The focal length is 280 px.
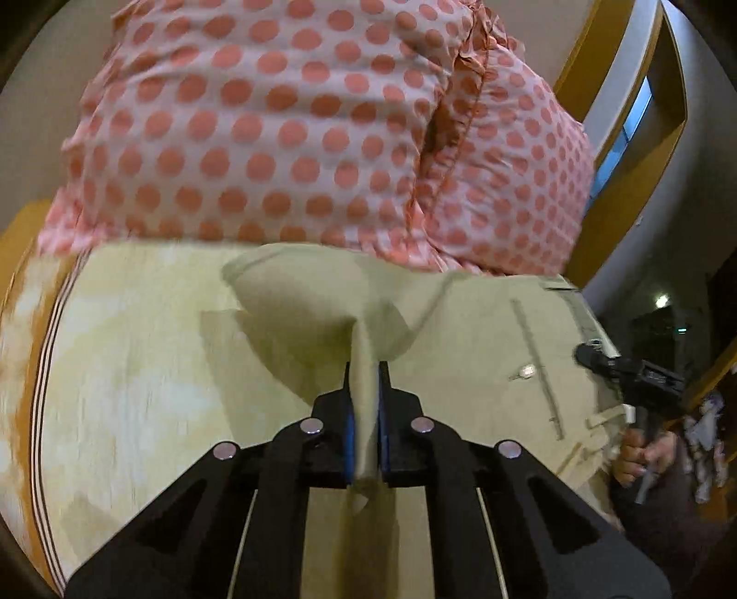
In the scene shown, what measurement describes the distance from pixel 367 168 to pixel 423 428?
280 mm

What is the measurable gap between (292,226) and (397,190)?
136 millimetres

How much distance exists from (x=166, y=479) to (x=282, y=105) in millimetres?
304

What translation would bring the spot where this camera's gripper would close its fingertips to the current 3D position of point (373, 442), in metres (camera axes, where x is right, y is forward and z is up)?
(0.003, -0.045, -0.012)

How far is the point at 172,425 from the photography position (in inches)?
4.75

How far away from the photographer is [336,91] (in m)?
0.23

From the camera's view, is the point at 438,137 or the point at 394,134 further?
the point at 438,137

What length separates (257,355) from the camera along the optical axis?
0.590ft

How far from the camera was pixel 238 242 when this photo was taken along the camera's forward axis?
0.860ft

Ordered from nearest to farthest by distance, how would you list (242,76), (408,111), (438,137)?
(242,76) → (408,111) → (438,137)

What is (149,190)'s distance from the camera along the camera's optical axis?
0.20m

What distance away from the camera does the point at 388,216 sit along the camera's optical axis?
1.088 feet

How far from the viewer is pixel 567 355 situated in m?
0.19

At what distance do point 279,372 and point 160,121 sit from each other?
0.25 meters

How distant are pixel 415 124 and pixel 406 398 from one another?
1.063 feet

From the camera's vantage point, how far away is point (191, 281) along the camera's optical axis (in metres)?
0.20

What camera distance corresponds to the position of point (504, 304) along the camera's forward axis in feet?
0.70

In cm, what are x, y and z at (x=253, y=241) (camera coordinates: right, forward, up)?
(-11.8, 27.3, 6.3)

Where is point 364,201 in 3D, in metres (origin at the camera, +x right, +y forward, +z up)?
(-0.003, 0.302, 0.113)

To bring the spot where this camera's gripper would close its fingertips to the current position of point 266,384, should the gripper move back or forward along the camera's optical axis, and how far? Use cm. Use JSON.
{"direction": "forward", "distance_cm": 3.6}

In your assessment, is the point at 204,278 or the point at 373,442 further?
the point at 204,278

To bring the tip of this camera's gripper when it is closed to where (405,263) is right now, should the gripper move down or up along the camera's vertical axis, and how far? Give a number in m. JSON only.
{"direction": "up", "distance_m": 0.079}

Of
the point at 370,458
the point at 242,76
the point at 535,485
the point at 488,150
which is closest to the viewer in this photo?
the point at 535,485

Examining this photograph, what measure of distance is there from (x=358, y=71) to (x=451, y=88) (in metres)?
0.20

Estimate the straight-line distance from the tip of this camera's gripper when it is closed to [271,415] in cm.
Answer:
6.9

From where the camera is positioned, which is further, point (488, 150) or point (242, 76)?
point (488, 150)

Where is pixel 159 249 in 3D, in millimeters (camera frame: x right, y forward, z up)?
(-196, 211, 49)
